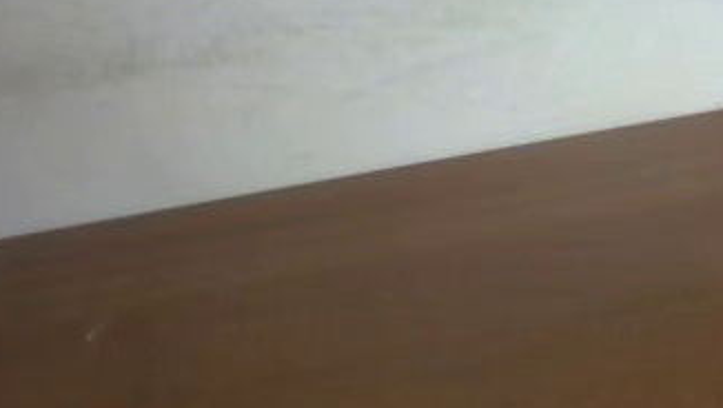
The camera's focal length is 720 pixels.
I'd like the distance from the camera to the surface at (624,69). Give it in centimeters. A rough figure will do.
61 centimeters, roughly.
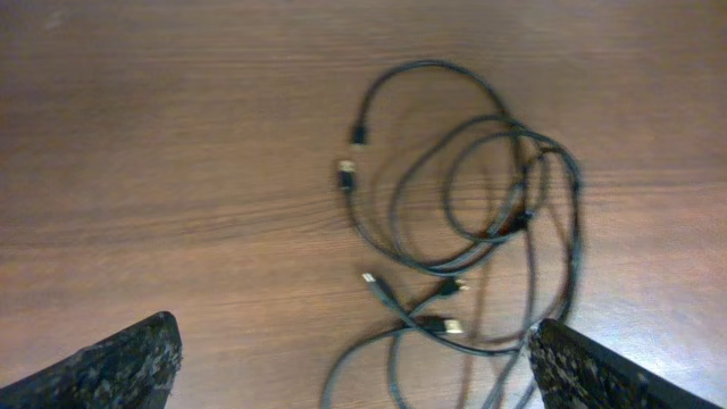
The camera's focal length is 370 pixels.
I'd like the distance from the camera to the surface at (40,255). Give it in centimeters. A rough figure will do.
34 centimeters, roughly.
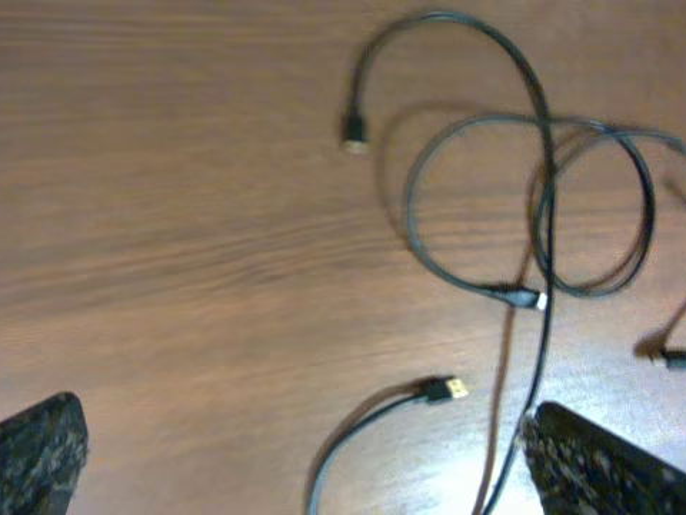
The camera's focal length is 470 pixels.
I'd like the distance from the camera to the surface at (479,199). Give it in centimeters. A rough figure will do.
37 centimeters, roughly.
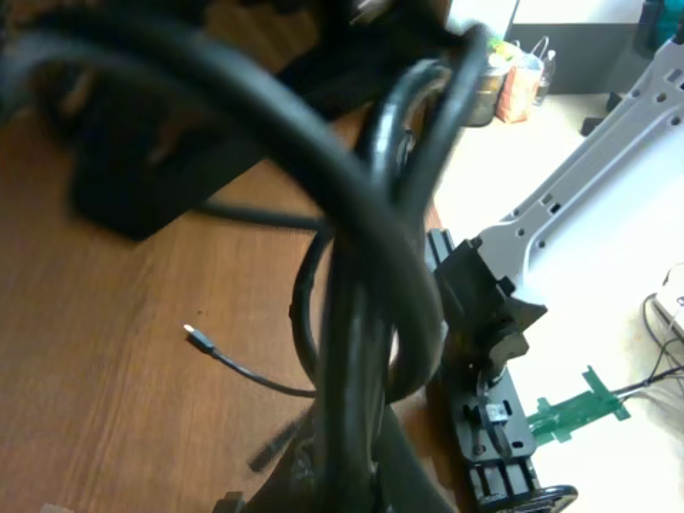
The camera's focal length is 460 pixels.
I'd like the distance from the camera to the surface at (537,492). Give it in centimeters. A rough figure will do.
38 centimeters, roughly.
